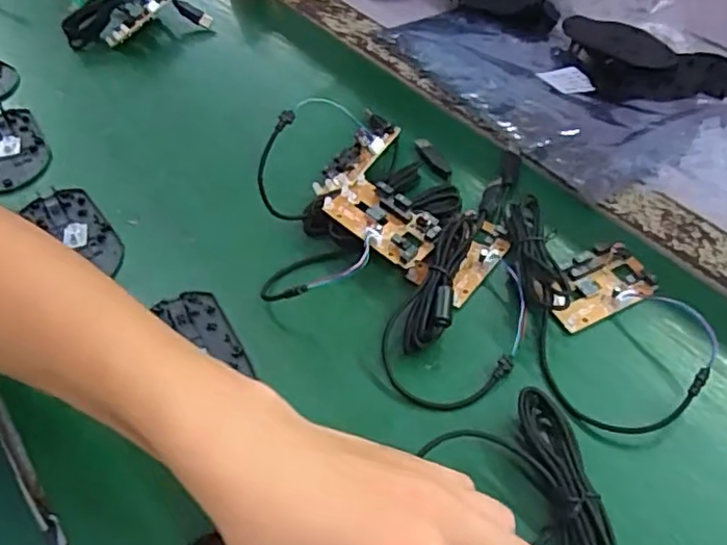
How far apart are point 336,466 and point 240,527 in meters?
0.044

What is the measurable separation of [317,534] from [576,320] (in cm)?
23.1

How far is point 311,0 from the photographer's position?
0.704 meters

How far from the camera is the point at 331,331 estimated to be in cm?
41.4

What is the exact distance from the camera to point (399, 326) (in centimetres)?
40.9

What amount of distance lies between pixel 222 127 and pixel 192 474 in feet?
1.341

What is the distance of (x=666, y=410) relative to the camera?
367mm

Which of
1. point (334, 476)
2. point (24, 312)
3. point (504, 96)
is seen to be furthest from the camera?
point (504, 96)

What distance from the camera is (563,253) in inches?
17.09

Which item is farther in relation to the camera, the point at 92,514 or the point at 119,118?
the point at 119,118

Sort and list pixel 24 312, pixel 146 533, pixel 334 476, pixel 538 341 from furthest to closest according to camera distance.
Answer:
1. pixel 538 341
2. pixel 146 533
3. pixel 24 312
4. pixel 334 476

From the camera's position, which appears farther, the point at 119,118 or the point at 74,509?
the point at 119,118

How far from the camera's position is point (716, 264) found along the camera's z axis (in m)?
0.441

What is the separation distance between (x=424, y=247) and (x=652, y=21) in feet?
1.360

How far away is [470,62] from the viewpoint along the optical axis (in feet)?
1.932

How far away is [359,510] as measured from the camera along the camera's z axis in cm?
25.7

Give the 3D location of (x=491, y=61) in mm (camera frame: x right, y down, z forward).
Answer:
(123, -202, 590)

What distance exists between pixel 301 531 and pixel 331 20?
56.5cm

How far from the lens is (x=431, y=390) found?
386mm

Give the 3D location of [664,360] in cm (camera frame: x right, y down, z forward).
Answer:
(18.5, 5.3, 39.0)

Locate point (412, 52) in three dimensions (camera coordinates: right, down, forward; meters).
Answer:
(0.049, -0.221, 0.617)

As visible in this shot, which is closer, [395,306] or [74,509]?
[74,509]

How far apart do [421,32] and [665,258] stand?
333mm
